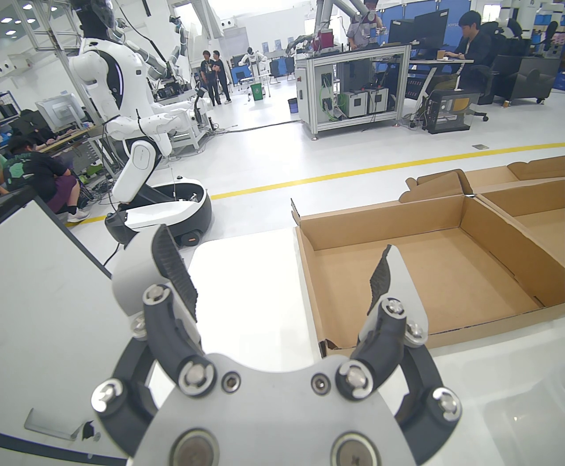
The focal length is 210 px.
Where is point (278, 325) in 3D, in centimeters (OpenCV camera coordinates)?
(0.4, 13.8, 32.5)

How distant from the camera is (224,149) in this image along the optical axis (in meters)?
3.193

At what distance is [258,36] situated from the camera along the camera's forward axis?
477.1 centimetres

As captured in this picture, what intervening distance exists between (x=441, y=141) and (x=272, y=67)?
5.171 metres

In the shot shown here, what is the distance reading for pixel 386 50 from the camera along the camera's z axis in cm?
234.9

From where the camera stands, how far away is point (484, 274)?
1.010 ft

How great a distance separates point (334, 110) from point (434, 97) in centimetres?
117.3

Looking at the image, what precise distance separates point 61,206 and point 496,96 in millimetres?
6387

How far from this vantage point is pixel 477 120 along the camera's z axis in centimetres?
255.5

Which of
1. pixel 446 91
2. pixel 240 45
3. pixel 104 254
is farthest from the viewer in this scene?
pixel 240 45

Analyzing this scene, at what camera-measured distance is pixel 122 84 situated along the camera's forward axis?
1034 millimetres

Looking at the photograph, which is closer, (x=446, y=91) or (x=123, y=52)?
(x=123, y=52)

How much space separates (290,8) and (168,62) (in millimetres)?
3315

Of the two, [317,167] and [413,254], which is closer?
[413,254]

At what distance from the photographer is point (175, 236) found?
147.1cm

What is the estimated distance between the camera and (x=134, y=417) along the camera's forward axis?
59 mm

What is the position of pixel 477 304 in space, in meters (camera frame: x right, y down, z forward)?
(0.281, 0.096, 0.277)

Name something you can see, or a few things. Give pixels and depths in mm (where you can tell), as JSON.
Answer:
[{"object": "green bin", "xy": [257, 92], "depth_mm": 5673}, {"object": "blue wall panel", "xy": [452, 21]}]
